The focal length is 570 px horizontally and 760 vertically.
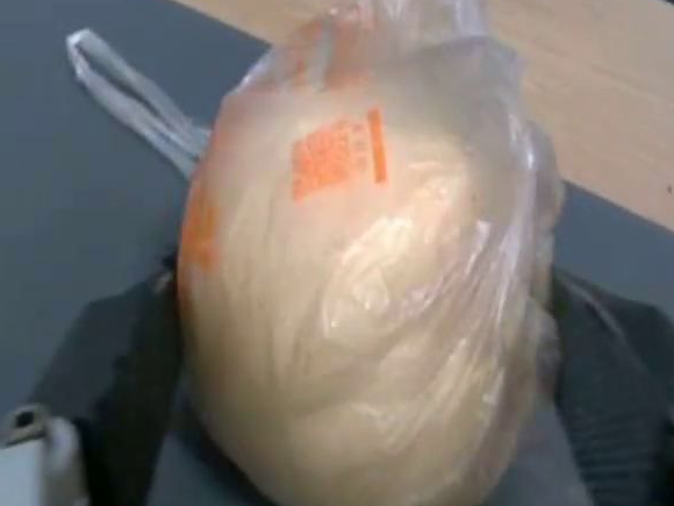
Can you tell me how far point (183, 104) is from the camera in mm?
179

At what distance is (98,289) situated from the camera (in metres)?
0.130

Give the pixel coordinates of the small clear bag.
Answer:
(359, 257)

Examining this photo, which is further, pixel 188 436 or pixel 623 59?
pixel 623 59

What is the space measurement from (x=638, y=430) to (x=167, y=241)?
4.29 inches

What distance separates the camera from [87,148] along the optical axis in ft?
0.518

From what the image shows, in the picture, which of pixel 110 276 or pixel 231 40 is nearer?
pixel 110 276

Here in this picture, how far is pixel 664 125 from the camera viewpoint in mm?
269

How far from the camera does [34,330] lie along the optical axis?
0.120m

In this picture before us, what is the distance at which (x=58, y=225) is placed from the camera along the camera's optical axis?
0.457 feet

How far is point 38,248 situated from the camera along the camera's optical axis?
0.437 feet

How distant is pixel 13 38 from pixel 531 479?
0.181m

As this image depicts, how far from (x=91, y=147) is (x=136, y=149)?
0.041ft

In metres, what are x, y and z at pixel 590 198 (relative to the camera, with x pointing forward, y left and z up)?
(0.209, -0.092, 0.015)

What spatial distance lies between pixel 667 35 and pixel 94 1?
321 millimetres

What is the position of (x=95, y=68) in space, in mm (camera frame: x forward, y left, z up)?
(179, 77, 44)

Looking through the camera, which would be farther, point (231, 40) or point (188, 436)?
point (231, 40)

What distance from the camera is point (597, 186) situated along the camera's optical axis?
0.219 metres
